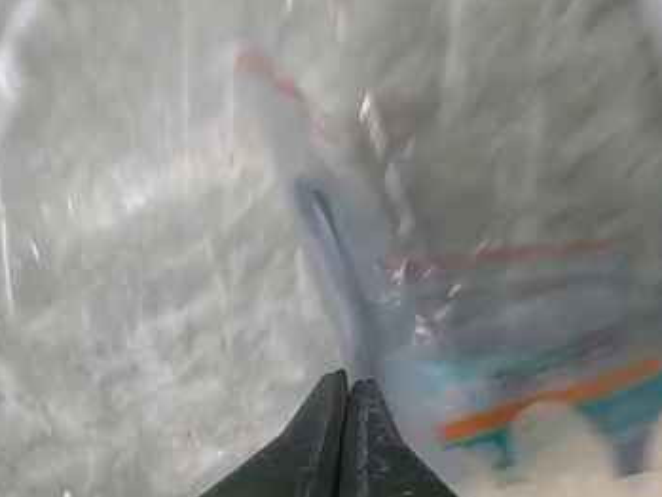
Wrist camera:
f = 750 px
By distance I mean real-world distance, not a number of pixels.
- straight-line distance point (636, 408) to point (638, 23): 0.124 metres
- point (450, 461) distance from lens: 0.244 metres
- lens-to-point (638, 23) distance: 0.232 metres
